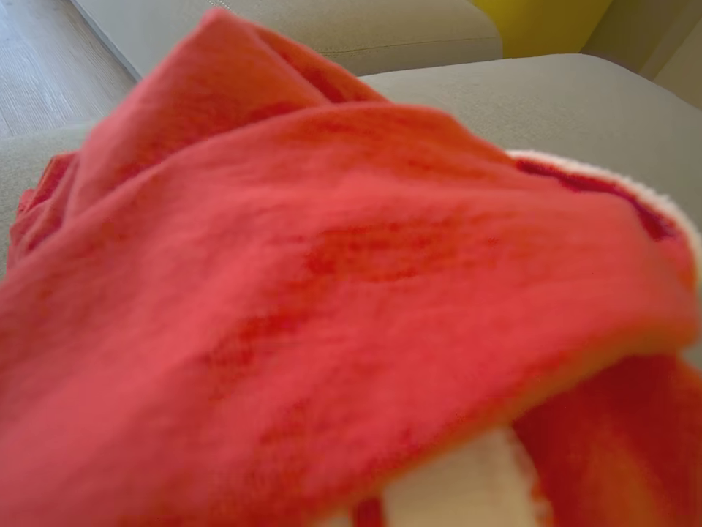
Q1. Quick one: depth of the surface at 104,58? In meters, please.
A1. 0.990 m

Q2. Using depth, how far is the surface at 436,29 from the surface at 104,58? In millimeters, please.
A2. 975 mm

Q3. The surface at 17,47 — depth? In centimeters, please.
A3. 96.3 cm

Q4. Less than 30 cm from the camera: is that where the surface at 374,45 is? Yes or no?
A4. No

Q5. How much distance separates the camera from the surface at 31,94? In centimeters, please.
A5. 84.6 cm

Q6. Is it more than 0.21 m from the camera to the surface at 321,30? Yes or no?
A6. Yes

